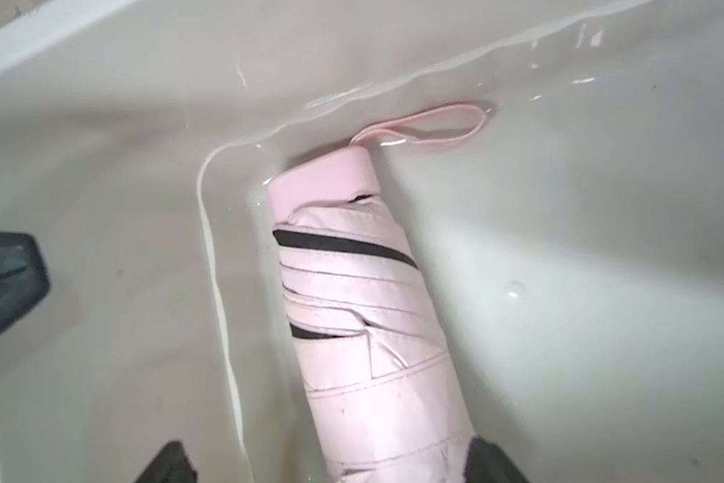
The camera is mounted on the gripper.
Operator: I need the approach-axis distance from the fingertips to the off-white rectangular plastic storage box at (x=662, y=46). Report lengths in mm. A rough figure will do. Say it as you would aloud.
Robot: one hundred forty-six millimetres
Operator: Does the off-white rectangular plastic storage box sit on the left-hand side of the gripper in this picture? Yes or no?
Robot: no
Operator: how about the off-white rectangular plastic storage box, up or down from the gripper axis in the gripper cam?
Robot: up
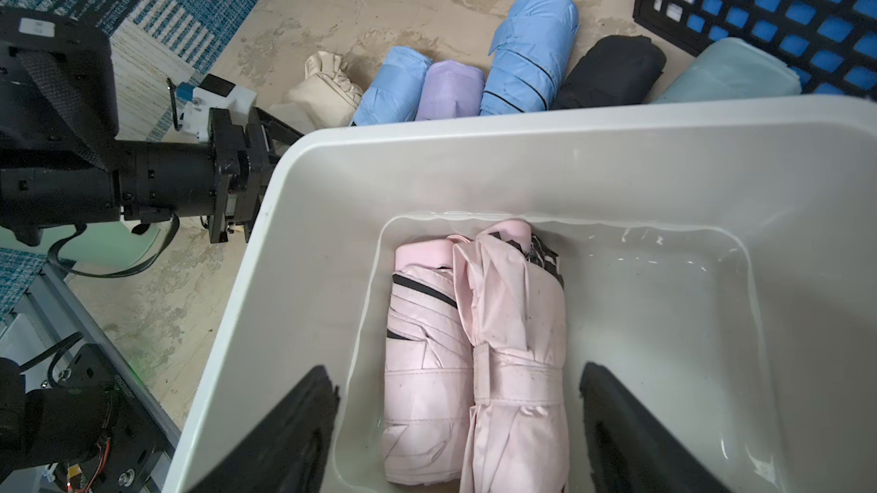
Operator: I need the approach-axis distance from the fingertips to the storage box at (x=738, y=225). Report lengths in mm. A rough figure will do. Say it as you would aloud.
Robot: one hundred sixteen millimetres
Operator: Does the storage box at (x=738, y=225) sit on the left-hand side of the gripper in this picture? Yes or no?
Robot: no
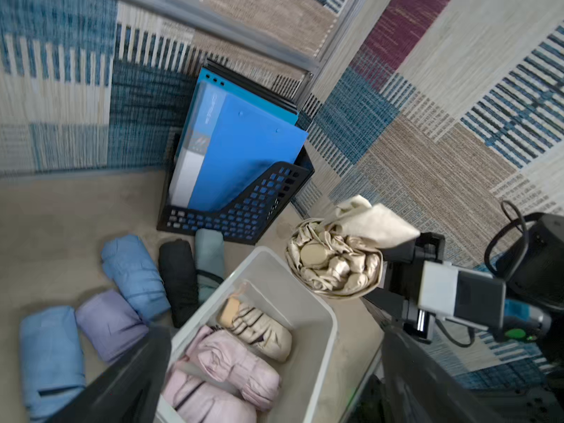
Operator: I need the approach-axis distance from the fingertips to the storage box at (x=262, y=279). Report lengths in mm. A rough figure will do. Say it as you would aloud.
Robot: three hundred twenty millimetres
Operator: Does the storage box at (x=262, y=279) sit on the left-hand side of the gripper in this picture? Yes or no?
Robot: yes
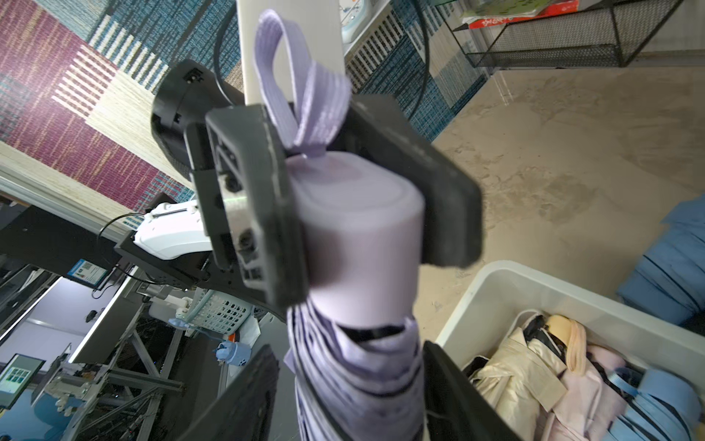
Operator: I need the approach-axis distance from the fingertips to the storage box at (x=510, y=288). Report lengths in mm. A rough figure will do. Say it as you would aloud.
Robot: one hundred sixty-nine millimetres
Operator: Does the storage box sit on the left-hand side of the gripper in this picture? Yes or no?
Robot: no
